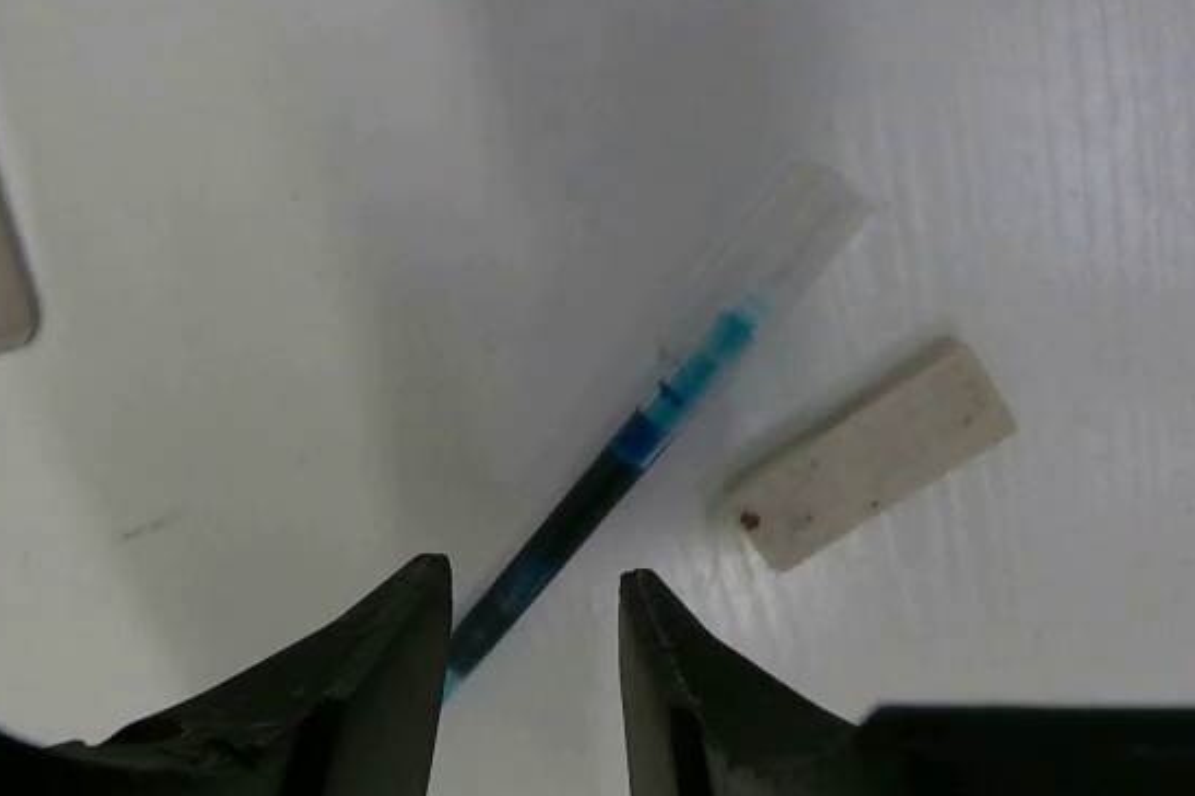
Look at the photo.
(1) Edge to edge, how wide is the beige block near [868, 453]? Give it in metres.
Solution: ~0.022 metres
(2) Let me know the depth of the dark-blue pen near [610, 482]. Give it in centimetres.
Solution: ~18.1 centimetres
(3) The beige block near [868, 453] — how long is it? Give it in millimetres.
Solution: ~56 millimetres
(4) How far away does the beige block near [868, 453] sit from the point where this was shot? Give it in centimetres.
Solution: ~16.9 centimetres
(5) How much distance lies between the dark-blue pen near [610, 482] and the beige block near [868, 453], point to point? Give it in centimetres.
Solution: ~5.2 centimetres
